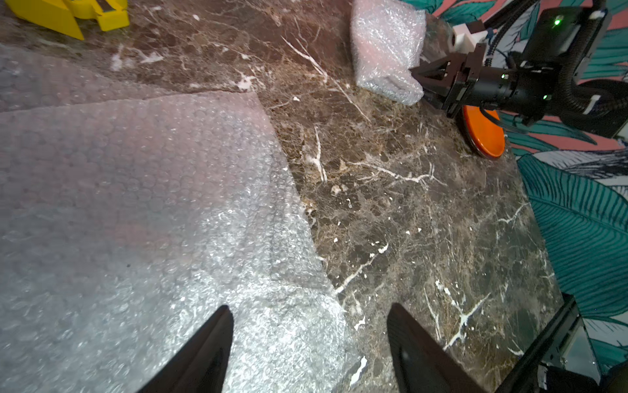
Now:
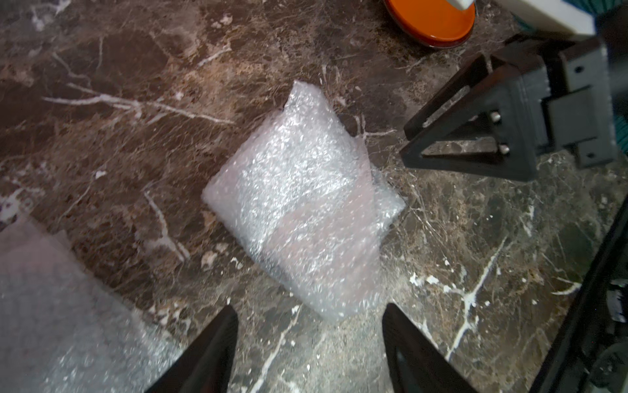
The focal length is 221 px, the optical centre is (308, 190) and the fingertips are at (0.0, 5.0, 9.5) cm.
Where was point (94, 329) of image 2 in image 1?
[270, 186]
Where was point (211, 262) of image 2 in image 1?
[336, 192]
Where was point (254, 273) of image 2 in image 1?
[356, 216]
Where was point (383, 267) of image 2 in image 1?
[423, 263]
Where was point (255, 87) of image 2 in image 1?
[385, 109]
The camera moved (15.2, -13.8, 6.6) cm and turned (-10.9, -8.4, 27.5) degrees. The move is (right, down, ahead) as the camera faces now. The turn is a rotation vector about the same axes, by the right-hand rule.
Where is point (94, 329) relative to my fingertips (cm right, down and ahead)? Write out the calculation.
Match in image 1: (270, 186)
Lens distortion: small
With the camera's turn undone = (270, 186) rotated by (10.9, 8.4, -27.5) degrees = (294, 156)
Disparity in x = 294 - 94 = 200 px
Pixels from centre = 294 - 308 = -14 px
Depth = (focal length * move right - pixels from centre * move ahead) / disparity = (221 * 15.2 - (-14) * 6.6) / 200 = (3359.2 - (-92.4)) / 200 = 3451.6 / 200 = 17.3 cm
Right of the camera ~ -16.8 cm
Down from the camera ~ 10.3 cm
Offset = (right, down, depth) - fingertips = (-16.8, 10.3, 17.3) - (0.0, 5.0, 9.5) = (-16.8, 5.3, 7.8) cm
Is that point where the fingertips would close? no
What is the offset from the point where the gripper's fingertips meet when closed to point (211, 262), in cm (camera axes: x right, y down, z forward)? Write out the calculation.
Match in image 1: (336, 192)
Lens distortion: small
With the camera's turn undone = (336, 192) rotated by (10.9, 8.4, -27.5) degrees = (357, 129)
Disparity in x = 357 - 211 = 146 px
Pixels from centre = 357 - 308 = 49 px
Depth = (focal length * move right - pixels from centre * move ahead) / disparity = (221 * 15.2 - 49 * 6.6) / 146 = (3359.2 - 323.4) / 146 = 3035.8 / 146 = 20.8 cm
Right of the camera ~ -9.2 cm
Down from the camera ~ 6.3 cm
Offset = (right, down, depth) - fingertips = (-9.2, 6.3, 20.8) - (0.0, 5.0, 9.5) = (-9.2, 1.3, 11.3) cm
Is that point where the fingertips would close? no
